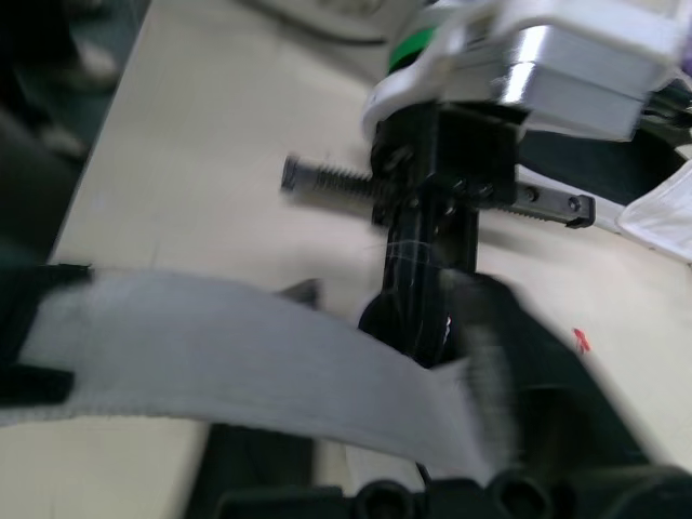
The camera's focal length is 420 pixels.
Is the camera closer to the spot at (x=180, y=374) than to the spot at (x=216, y=75)?
(A) Yes
(B) No

(A)

Which is farther out, the spot at (x=288, y=92) or the grey-white strap seen at (x=248, y=358)?
(A) the spot at (x=288, y=92)
(B) the grey-white strap seen at (x=248, y=358)

(A)

Which is more close to camera, the spot at (x=251, y=253) or the spot at (x=240, y=393)?
(A) the spot at (x=240, y=393)
(B) the spot at (x=251, y=253)

(A)

please estimate depth for the spot at (x=178, y=311)
(A) 8 cm
(B) 15 cm

(A)

What's the range from the camera to the spot at (x=115, y=384)?
(A) 11 cm
(B) 6 cm

(B)

